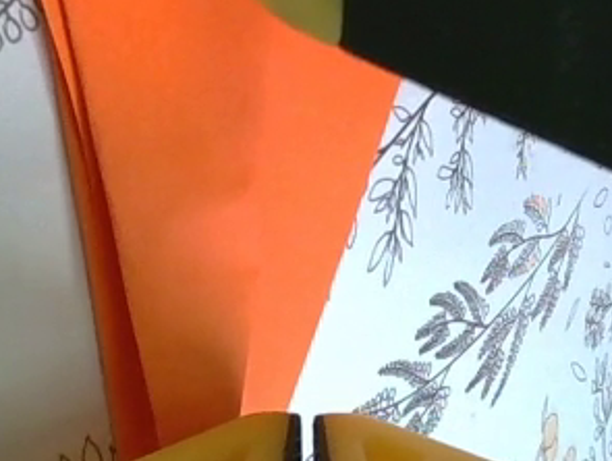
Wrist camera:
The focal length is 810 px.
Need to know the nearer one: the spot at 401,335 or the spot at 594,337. The spot at 401,335
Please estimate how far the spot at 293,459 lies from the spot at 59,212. 3.4cm
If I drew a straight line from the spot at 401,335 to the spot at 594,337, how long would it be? 10.8cm
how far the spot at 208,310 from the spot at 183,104 2.5cm
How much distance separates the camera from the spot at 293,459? 8.2cm
